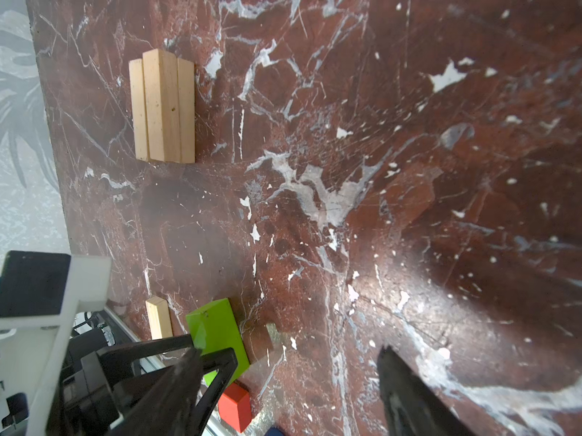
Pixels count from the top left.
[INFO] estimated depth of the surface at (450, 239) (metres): 0.115
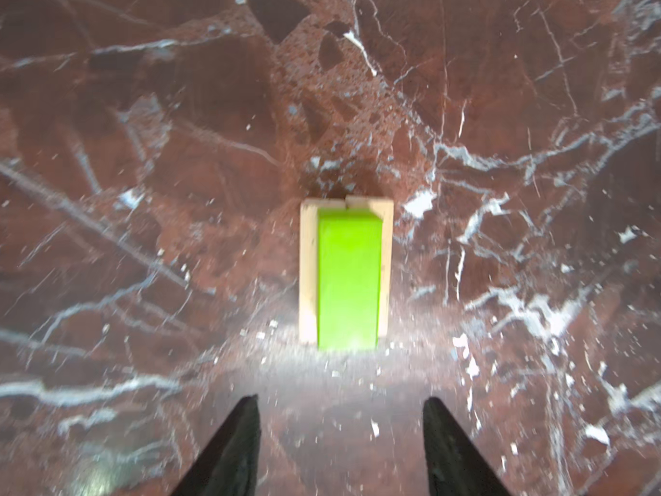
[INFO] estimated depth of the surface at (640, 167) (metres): 0.212
